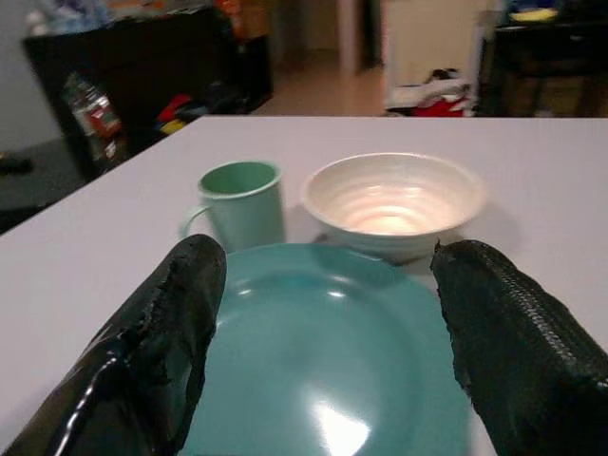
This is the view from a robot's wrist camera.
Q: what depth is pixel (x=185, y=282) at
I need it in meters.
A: 0.076 meters or so.
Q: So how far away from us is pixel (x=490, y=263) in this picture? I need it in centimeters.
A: 7.8 centimeters.
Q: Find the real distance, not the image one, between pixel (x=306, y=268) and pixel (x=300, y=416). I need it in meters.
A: Around 0.118 meters.
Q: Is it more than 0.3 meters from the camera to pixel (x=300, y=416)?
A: No.
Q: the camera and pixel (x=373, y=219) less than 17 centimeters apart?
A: No.
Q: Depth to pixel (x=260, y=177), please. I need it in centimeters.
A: Somewhere near 38.4 centimeters.
